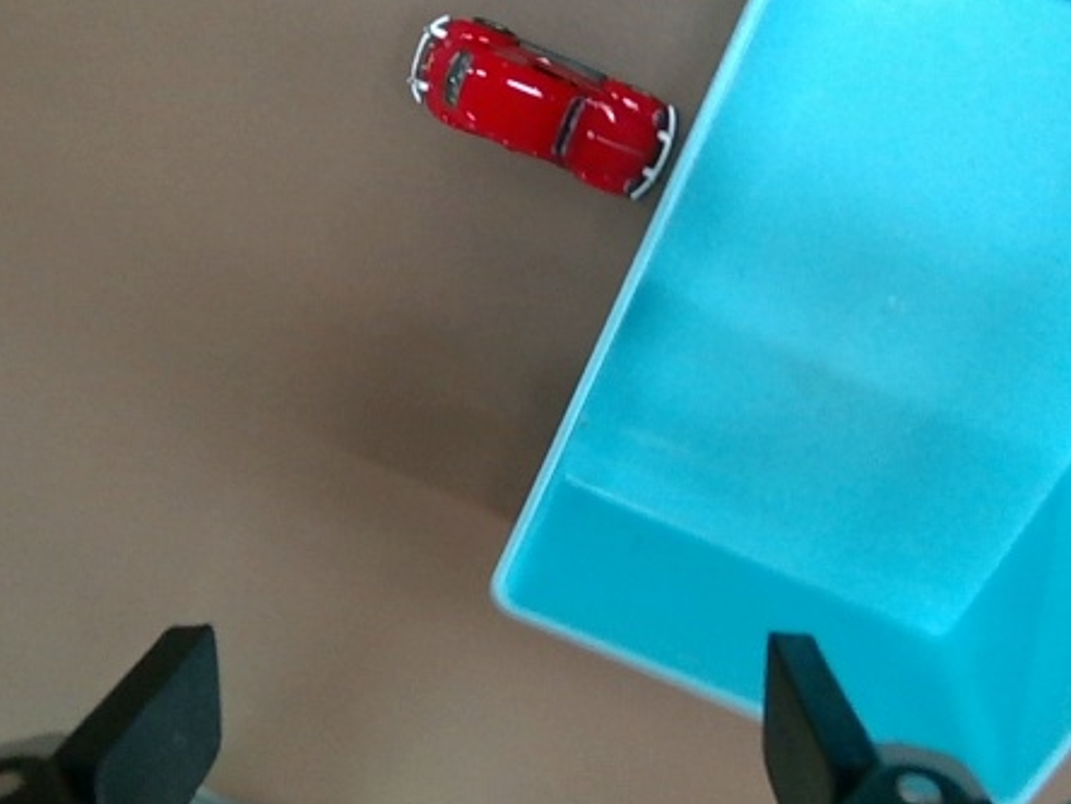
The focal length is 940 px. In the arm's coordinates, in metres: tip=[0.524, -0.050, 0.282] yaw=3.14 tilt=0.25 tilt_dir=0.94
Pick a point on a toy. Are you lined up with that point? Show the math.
Toy: pixel (494, 85)
Spot straight below the gripper: (621, 255)
Offset right in the image ≈ -0.050 m
Offset up in the image ≈ 0.080 m
Image right, in the arm's axes = (cos(yaw), sin(yaw)) = (cos(3.14), sin(3.14)) = (-1.000, 0.002)
Image up, in the arm's axes = (-sin(yaw), cos(yaw)) = (-0.002, -1.000)
Move = offset right · image right + offset up · image up = -0.050 · (-1.000, 0.002) + 0.080 · (-0.002, -1.000) = (0.050, -0.080) m
New position = tip + move = (0.524, -0.050) + (0.050, -0.080) = (0.574, -0.130) m
Distance to move = √(0.050² + (-0.080)²) = 0.094 m
Lined up (within 0.02 m)? 0.094 ≥ 0.02, so no
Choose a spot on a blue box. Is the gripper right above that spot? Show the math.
Blue box: pixel (954, 379)
Spot straight below the gripper: (621, 255)
Offset right in the image ≈ 0.154 m
Offset up in the image ≈ -0.055 m
Image right, in the arm's axes = (cos(yaw), sin(yaw)) = (cos(3.14), sin(3.14)) = (-1.000, 0.002)
Image up, in the arm's axes = (-sin(yaw), cos(yaw)) = (-0.002, -1.000)
Move = offset right · image right + offset up · image up = 0.154 · (-1.000, 0.002) + (-0.055) · (-0.002, -1.000) = (-0.154, 0.055) m
New position = tip + move = (0.524, -0.050) + (-0.154, 0.055) = (0.370, 0.005) m
Distance to move = √((-0.154)² + 0.055²) = 0.164 m
Lined up (within 0.02 m)? 0.164 ≥ 0.02, so no
